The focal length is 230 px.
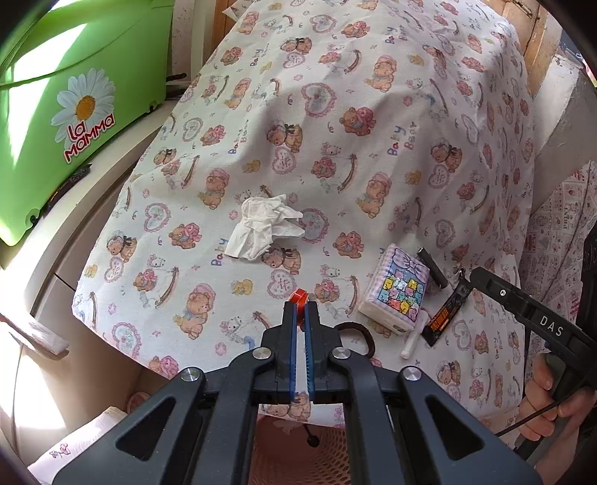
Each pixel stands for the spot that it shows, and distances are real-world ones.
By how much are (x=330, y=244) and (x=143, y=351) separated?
0.204 m

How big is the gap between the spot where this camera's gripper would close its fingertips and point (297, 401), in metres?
0.083

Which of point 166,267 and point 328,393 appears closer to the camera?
point 328,393

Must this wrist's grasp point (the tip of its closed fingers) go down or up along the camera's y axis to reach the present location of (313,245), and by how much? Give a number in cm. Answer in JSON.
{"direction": "up", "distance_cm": 3.8}

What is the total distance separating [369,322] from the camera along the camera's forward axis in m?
0.196

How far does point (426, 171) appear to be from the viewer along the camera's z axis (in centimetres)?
19.7

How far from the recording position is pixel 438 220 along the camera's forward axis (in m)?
0.233

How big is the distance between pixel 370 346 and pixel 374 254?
10.1 centimetres

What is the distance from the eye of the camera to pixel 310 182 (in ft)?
0.755

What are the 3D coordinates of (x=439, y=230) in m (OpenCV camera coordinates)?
(0.171, -0.022, 0.237)

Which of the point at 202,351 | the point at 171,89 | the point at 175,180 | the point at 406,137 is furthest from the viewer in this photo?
the point at 171,89

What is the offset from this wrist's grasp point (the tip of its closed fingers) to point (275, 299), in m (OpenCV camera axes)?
(-0.018, 0.008, 0.063)

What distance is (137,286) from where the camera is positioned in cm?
17.1

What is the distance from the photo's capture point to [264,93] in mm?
194

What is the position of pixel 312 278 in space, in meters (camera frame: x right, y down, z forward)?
(0.015, 0.027, 0.211)

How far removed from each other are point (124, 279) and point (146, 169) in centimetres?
14.8

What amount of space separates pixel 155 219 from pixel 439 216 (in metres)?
0.318

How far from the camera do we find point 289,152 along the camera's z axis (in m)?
0.213

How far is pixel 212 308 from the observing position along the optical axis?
177mm

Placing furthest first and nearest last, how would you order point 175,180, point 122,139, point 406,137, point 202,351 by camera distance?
point 122,139 → point 175,180 → point 406,137 → point 202,351

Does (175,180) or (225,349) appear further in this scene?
(175,180)

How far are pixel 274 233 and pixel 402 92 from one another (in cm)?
18.4

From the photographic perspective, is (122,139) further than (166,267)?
Yes

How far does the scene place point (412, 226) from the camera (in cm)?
24.1

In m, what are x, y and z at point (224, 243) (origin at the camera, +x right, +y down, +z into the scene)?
(-0.070, -0.006, 0.214)

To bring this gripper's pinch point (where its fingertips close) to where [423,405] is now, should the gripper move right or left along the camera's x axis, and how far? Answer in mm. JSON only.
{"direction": "right", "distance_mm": 37}

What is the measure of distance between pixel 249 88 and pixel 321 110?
100mm
